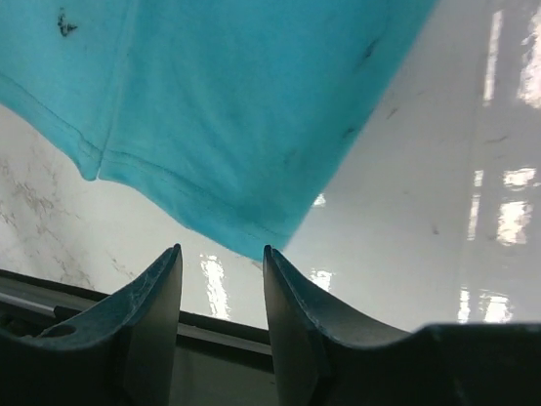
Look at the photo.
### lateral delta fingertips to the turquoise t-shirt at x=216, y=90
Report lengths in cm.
0.2 centimetres left

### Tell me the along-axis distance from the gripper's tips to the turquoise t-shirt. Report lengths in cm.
6.2 centimetres

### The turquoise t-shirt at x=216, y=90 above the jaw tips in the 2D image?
yes

